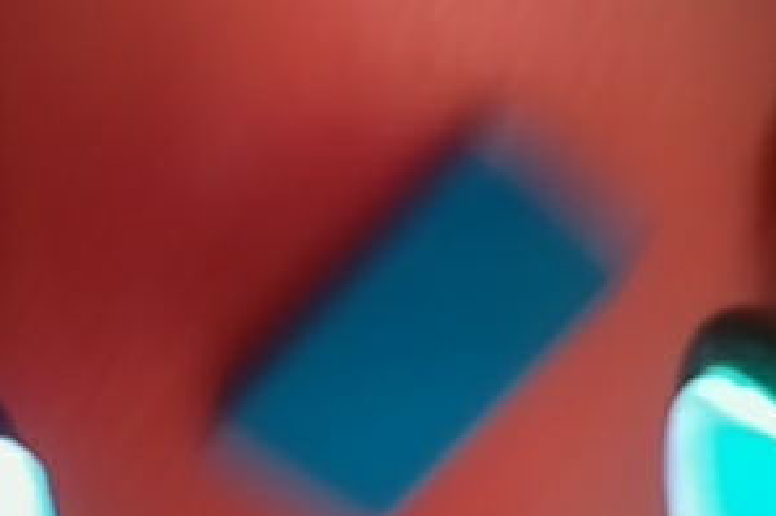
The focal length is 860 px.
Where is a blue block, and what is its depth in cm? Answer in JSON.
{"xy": [485, 269], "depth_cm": 12.6}
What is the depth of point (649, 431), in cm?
14.3
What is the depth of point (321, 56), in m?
0.124
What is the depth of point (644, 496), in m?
0.145
